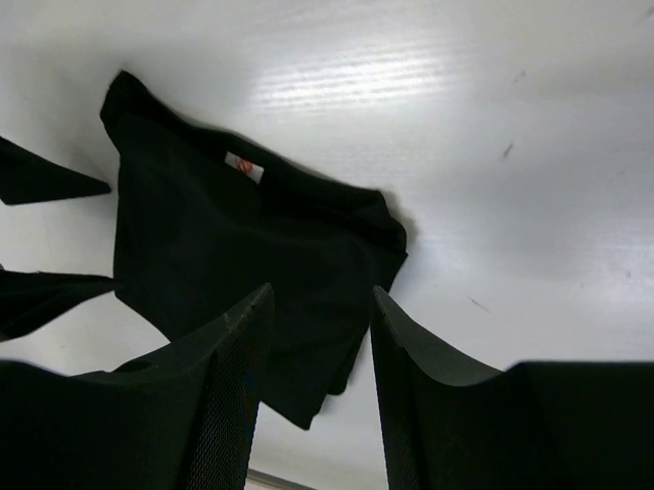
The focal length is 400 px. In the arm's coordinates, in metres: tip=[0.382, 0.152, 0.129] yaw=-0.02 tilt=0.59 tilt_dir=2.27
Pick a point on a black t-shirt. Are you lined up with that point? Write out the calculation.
Black t-shirt: pixel (225, 245)
Spot straight below the gripper: (404, 201)
Gap right in the image ≈ -0.116 m
Gap up in the image ≈ -0.040 m
Image right, in the arm's axes = (cos(yaw), sin(yaw)) = (cos(-0.02), sin(-0.02)) = (1.000, -0.020)
Image up, in the arm's axes = (-sin(yaw), cos(yaw)) = (0.020, 1.000)
Move = gap right × image right + gap up × image up = -0.116 × (1.000, -0.020) + (-0.040) × (0.020, 1.000) = (-0.117, -0.038) m
New position = tip + move = (0.382, 0.152) + (-0.117, -0.038) = (0.265, 0.114) m
Distance to move = √((-0.117)² + (-0.038)²) = 0.123 m
Lined up (within 0.02 m)? 0.123 ≥ 0.02, so no
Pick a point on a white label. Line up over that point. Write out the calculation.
White label: pixel (243, 165)
Spot straight below the gripper: (404, 201)
Gap right in the image ≈ -0.111 m
Gap up in the image ≈ 0.011 m
Image right, in the arm's axes = (cos(yaw), sin(yaw)) = (cos(-0.02), sin(-0.02)) = (1.000, -0.020)
Image up, in the arm's axes = (-sin(yaw), cos(yaw)) = (0.020, 1.000)
Move = gap right × image right + gap up × image up = -0.111 × (1.000, -0.020) + 0.011 × (0.020, 1.000) = (-0.111, 0.013) m
New position = tip + move = (0.382, 0.152) + (-0.111, 0.013) = (0.271, 0.165) m
Distance to move = √((-0.111)² + 0.013²) = 0.112 m
Already lined up (within 0.02 m)? 0.112 ≥ 0.02, so no
